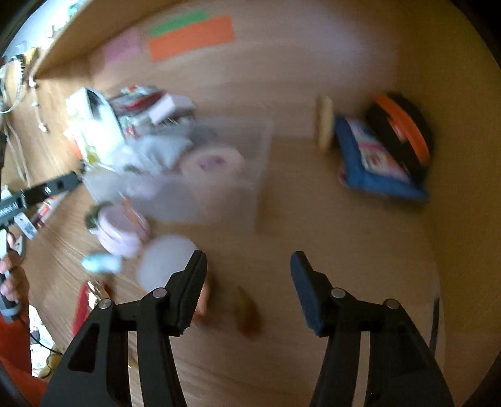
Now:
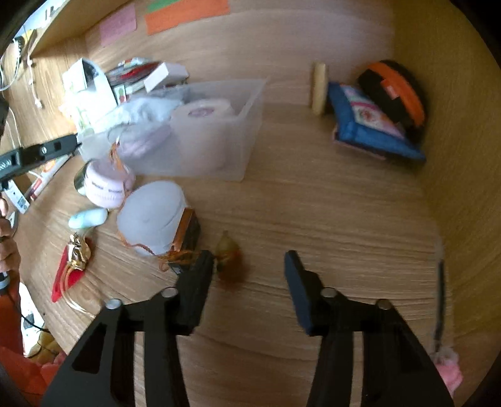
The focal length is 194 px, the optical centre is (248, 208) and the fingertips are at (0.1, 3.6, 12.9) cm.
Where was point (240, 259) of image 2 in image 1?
[254, 312]
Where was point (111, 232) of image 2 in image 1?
[129, 279]
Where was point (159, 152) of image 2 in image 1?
[170, 196]
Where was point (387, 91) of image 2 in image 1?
[393, 130]
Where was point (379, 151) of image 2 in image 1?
[384, 195]
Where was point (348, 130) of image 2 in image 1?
[355, 176]
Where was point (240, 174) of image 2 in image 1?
[252, 225]
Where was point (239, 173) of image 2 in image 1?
[251, 224]
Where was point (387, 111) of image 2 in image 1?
[392, 151]
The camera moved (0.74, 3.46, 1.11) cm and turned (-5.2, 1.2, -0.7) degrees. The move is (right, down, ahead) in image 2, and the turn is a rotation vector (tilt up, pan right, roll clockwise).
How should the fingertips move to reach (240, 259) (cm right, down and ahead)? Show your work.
In image 1: (254, 312)
Lens distortion: too large to triangulate
Depth ≈ 14.3 cm
Right of the camera = (x − centre x) × depth ÷ focal length = (240 − 248) × 14.3 ÷ 194 = -0.6 cm
Down from the camera = (y − centre y) × depth ÷ focal length = (259 − 208) × 14.3 ÷ 194 = 3.8 cm
From the fingertips = (right, down, depth) − fingertips = (-0.6, 3.8, 14.3) − (0.1, 3.6, 12.9) = (-0.7, 0.2, 1.4) cm
Between the fingers? maybe
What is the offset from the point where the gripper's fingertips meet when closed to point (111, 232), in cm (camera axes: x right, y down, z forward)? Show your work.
In image 1: (129, 279)
Lens distortion: too large to triangulate
Depth ≈ 16.7 cm
Right of the camera ≈ -14.5 cm
Down from the camera ≈ 2.6 cm
From the fingertips = (right, down, depth) − fingertips = (-14.5, 2.6, 16.7) − (0.1, 3.6, 12.9) = (-14.6, -1.0, 3.8) cm
Between the fingers? no
